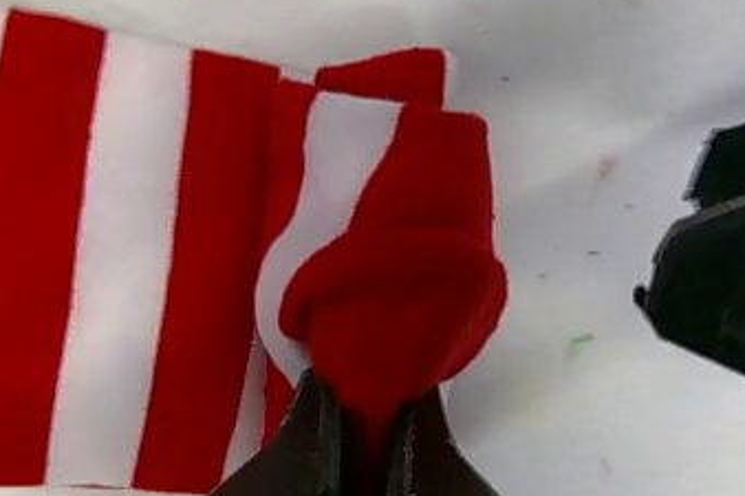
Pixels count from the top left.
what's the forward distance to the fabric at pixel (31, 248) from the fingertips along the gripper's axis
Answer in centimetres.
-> 1.8 cm
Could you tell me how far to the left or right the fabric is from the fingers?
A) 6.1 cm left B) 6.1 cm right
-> A
